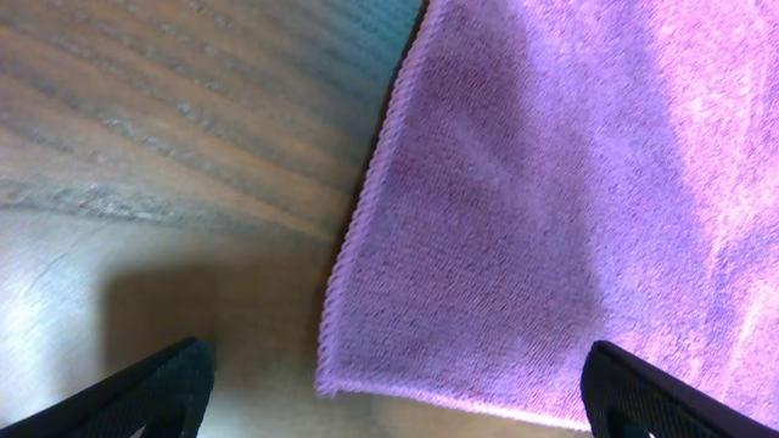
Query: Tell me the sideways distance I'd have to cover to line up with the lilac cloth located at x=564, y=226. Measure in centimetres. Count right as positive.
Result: 5.6
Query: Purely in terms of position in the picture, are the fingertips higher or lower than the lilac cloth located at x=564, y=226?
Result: lower
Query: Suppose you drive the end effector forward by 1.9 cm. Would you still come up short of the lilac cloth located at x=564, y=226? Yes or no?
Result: yes
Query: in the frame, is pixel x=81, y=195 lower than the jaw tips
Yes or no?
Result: no
